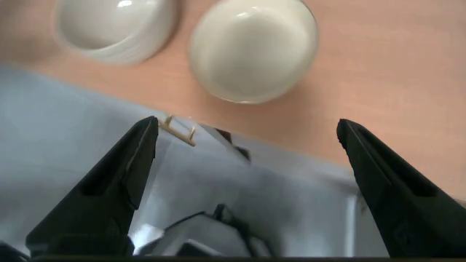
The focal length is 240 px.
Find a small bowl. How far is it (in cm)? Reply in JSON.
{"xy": [255, 38], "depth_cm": 27.6}
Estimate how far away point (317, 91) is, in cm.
24.2
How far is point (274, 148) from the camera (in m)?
0.235
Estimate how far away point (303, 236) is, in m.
0.883
